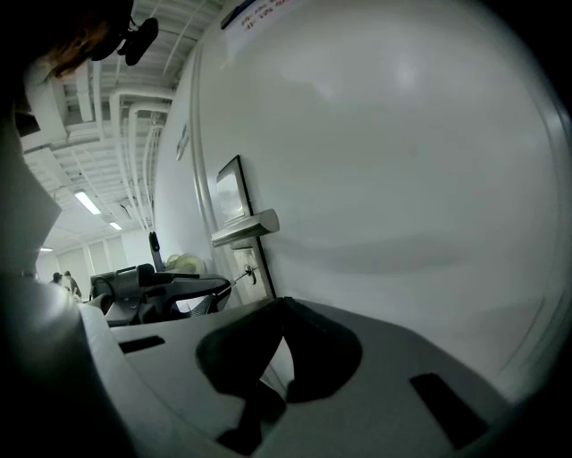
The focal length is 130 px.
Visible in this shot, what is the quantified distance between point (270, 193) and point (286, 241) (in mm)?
69

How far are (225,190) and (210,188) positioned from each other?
0.281 feet

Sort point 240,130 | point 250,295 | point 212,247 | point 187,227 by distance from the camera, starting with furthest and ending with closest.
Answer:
point 187,227, point 212,247, point 250,295, point 240,130

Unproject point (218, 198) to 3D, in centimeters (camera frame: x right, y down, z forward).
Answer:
(-13.7, -6.7, 25.6)

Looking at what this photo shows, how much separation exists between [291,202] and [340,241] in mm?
74

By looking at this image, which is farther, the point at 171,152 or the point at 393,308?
the point at 171,152

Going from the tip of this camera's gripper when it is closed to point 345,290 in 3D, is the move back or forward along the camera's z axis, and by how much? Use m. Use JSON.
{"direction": "forward", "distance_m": 0.039}

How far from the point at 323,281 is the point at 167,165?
3.901 feet

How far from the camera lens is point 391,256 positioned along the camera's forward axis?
110 millimetres

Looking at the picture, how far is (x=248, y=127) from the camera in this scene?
7.04 inches

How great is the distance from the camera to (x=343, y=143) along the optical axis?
0.11 metres

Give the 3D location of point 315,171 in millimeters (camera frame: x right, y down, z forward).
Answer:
(32, -65, 138)

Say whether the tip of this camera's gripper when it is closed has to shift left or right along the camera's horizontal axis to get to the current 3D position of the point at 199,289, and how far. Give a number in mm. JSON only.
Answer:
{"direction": "left", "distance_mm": 101}

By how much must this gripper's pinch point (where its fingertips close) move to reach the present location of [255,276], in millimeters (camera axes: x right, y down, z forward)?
(-46, 27, 118)

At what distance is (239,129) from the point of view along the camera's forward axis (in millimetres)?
191

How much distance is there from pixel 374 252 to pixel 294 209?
10.2cm

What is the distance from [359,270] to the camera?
0.431 feet

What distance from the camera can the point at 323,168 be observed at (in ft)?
0.43

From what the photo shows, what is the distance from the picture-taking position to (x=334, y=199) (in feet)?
0.44

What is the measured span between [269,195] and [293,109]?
11.6cm

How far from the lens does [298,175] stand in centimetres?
15.1

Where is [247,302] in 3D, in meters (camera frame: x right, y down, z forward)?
(-0.089, 0.167, 0.285)

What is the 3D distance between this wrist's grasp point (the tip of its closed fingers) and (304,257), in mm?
74

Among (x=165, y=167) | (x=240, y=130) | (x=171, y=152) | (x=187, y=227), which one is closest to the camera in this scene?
(x=240, y=130)

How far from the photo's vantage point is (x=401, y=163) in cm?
8.9

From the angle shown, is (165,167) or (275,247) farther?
(165,167)

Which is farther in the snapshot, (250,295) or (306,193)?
(250,295)
